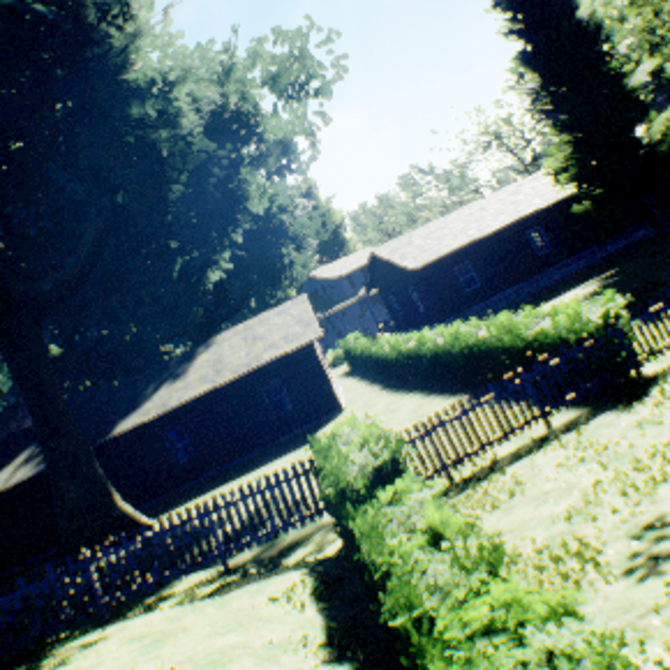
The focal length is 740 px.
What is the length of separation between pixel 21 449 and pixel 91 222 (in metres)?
15.9

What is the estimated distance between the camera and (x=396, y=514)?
10104mm

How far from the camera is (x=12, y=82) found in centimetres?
2460

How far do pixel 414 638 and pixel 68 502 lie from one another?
25240 millimetres

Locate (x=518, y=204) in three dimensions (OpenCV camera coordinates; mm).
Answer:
(11123, -8197, 45259)

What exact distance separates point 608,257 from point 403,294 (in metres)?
12.5

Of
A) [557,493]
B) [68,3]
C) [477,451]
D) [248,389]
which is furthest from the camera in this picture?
[248,389]

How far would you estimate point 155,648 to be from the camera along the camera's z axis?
39.2 feet

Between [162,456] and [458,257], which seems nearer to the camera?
[162,456]

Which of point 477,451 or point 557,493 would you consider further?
point 477,451

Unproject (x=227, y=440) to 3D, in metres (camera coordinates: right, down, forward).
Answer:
(-5.09, 4.54, 35.73)

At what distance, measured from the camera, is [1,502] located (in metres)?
35.7

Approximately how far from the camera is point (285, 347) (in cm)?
3478

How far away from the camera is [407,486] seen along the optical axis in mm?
10971

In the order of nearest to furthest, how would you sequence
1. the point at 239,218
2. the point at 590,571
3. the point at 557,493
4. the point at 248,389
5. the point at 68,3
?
the point at 590,571 < the point at 557,493 < the point at 68,3 < the point at 239,218 < the point at 248,389

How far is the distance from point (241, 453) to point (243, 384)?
10.2 ft

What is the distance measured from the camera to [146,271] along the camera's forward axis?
1162 inches

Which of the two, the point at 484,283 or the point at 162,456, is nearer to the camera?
the point at 162,456

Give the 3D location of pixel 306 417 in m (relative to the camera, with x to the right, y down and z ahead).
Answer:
(-1.45, 3.47, 35.75)

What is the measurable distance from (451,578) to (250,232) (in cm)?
4810

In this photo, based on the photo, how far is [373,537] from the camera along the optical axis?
984cm

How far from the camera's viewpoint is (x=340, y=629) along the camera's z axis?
11.5m

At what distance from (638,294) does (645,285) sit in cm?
158
